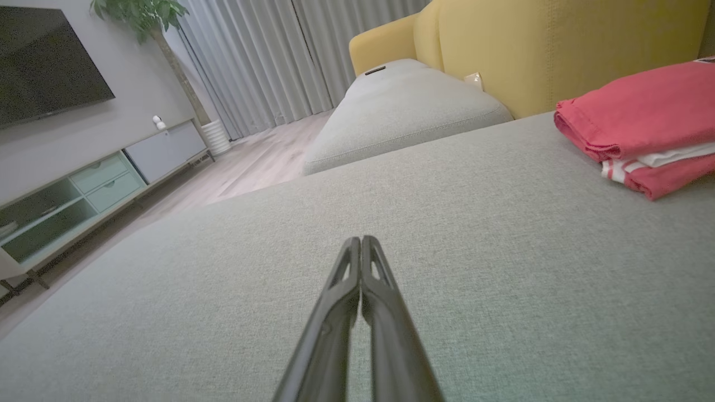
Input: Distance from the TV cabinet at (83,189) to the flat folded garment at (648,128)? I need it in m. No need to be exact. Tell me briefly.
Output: Around 2.6 m.
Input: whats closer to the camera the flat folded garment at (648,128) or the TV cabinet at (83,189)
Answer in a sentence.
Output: I'd say the flat folded garment.
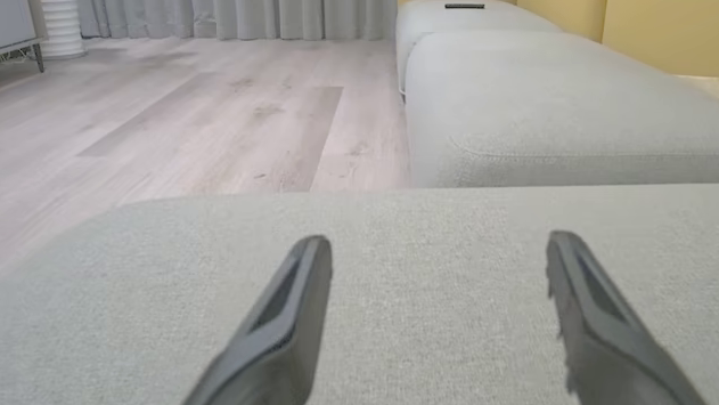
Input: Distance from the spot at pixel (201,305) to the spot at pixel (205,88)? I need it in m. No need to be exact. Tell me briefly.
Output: Around 2.3 m.
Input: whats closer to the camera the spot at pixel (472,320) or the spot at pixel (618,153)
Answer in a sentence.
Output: I'd say the spot at pixel (472,320).
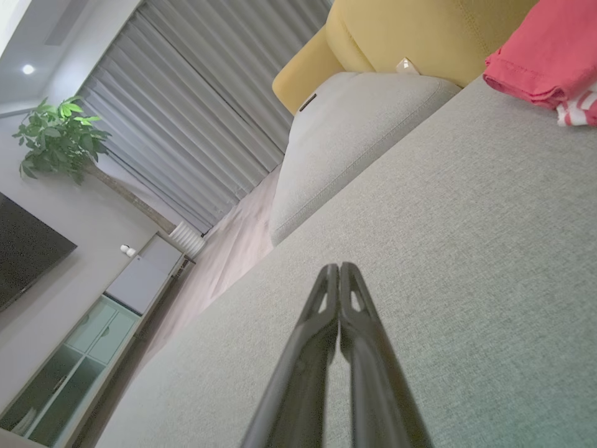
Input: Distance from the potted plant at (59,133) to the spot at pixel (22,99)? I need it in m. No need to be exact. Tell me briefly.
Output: Around 1.1 m.
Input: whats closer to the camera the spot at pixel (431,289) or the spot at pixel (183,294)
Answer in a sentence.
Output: I'd say the spot at pixel (431,289).
